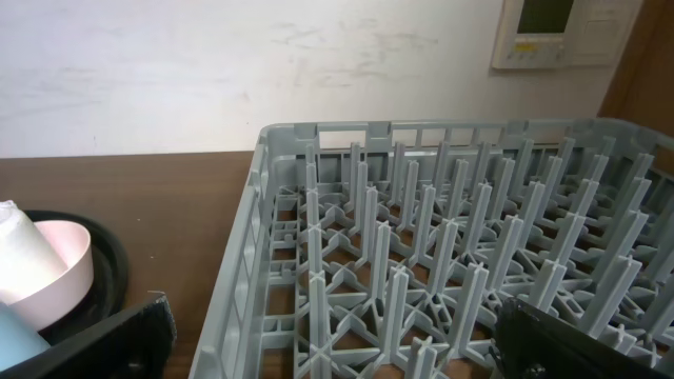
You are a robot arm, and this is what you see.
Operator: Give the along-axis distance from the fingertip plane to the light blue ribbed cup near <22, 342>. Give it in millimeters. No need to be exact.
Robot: 108 millimeters.
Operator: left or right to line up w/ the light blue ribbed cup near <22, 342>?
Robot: Left.
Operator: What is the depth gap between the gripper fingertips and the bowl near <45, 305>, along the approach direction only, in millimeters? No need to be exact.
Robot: 130 millimeters.
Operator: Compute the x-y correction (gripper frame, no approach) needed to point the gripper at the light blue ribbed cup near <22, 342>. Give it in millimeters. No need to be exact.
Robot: Left by 232 millimeters; down by 138 millimeters.
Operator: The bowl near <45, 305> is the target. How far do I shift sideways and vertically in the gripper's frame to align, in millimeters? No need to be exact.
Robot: Left by 228 millimeters; down by 124 millimeters.
